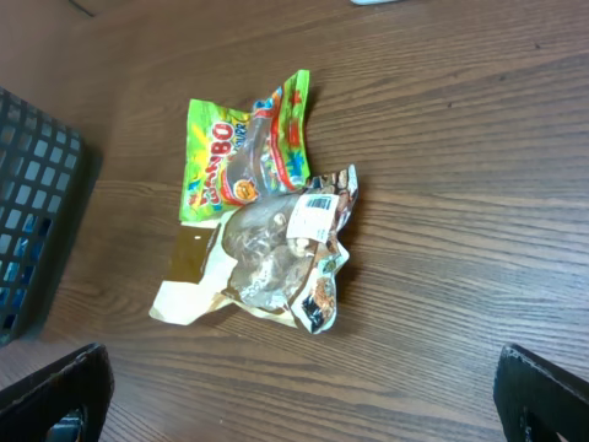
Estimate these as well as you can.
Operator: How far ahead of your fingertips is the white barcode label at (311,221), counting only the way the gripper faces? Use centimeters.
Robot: About 25.1 centimeters along the axis.
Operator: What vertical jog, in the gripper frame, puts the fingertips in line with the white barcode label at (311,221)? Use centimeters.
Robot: It's 7.9 centimeters down in the gripper's frame.
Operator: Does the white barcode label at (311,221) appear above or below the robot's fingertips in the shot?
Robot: The white barcode label at (311,221) appears above the robot's fingertips in the shot.
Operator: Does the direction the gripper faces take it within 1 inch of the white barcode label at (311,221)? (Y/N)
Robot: N
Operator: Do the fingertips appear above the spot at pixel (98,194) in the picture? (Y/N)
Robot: N.
